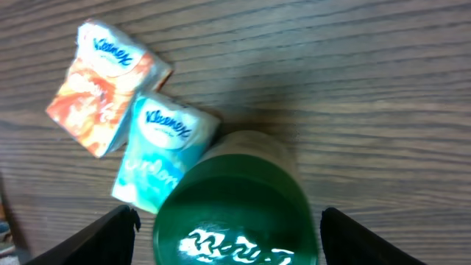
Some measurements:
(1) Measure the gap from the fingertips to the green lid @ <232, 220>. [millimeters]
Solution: 11 millimeters from the fingertips.
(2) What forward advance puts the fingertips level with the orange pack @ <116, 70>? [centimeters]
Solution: Estimated 6.9 centimeters.
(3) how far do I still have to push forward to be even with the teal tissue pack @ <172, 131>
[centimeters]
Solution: 5.7 centimeters more.
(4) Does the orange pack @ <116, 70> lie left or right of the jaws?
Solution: Left, no doubt.
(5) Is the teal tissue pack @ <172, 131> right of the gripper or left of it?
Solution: It's left for the teal tissue pack @ <172, 131>.
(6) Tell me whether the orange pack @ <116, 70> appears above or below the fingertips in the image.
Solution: In the image, the orange pack @ <116, 70> is above the fingertips.
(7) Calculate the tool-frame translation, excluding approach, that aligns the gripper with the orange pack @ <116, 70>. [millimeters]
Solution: Shift 69 millimeters to the left and 46 millimeters up.
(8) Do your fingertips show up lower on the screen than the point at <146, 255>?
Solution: No.
